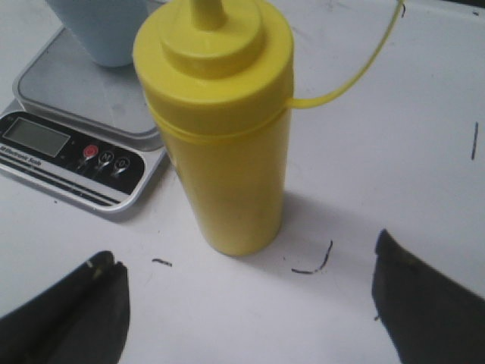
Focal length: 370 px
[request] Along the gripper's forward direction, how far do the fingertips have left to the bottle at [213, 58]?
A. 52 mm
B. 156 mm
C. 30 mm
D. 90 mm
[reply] C.
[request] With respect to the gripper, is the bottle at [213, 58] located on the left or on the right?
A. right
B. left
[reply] B.
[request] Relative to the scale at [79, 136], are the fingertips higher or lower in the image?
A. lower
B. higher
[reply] A.
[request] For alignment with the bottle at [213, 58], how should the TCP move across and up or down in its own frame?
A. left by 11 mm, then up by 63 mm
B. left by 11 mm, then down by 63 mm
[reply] A.
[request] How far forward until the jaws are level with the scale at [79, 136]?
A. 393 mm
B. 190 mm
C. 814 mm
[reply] B.
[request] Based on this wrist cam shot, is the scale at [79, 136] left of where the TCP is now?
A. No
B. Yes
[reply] B.
